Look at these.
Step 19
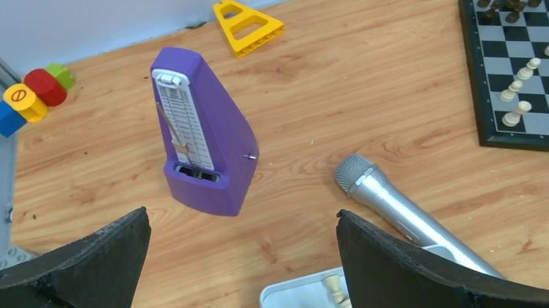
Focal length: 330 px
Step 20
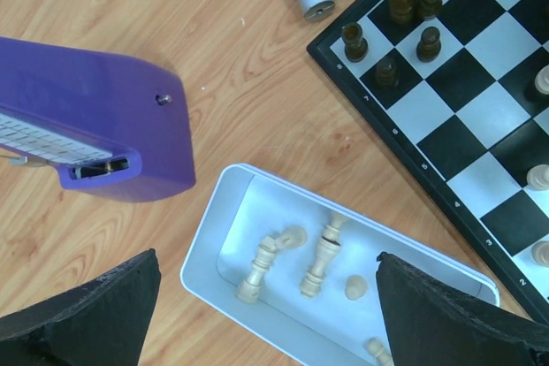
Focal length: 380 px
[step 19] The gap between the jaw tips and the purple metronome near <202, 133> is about 0.179m.
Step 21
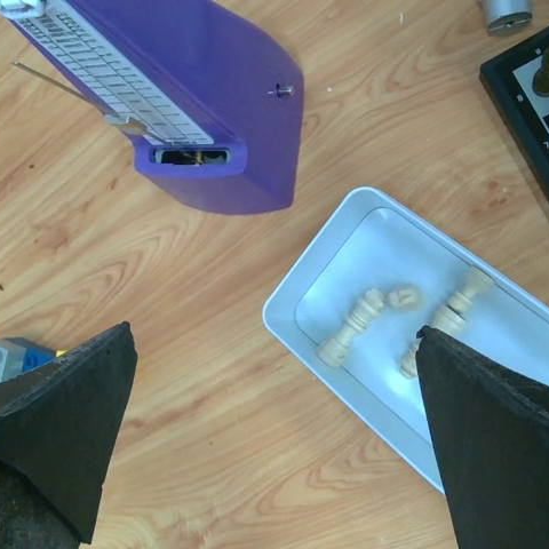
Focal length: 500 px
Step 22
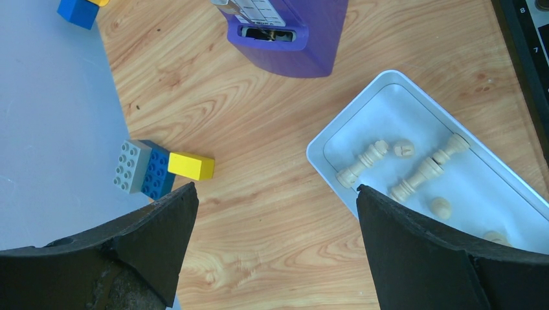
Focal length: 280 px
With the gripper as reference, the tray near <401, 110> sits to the right.
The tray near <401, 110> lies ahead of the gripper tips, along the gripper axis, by 0.115m.
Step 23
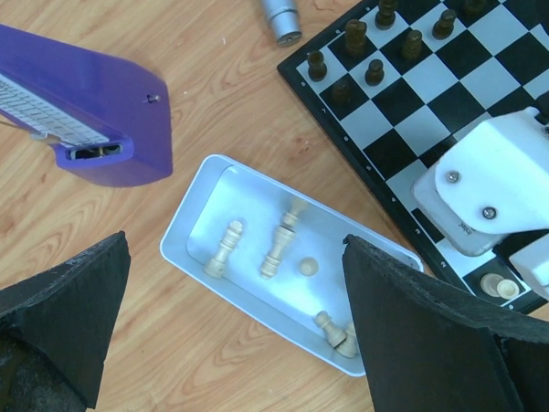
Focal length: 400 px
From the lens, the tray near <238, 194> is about 0.375m away.
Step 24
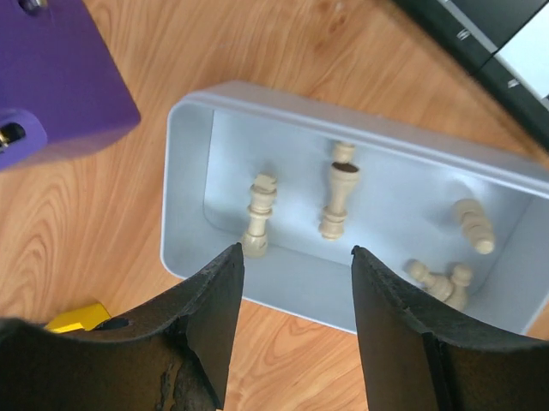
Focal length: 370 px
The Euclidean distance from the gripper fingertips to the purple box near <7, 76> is 0.150m.
